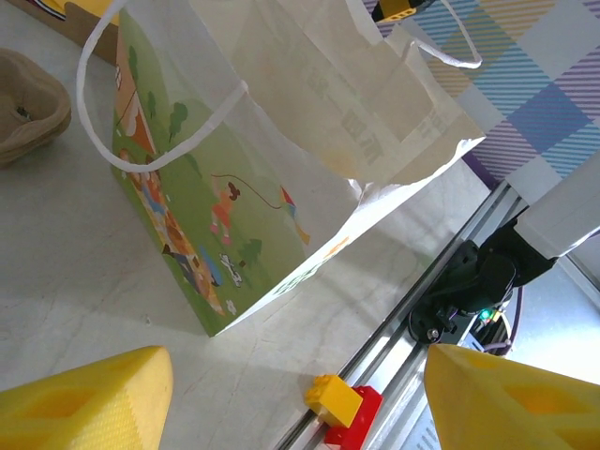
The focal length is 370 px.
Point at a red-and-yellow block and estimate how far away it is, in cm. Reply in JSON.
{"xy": [332, 398], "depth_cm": 34.5}
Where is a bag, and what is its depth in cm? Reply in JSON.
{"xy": [294, 159], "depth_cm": 15.9}
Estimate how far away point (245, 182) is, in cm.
20.5
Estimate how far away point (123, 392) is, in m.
0.069
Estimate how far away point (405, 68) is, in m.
0.234
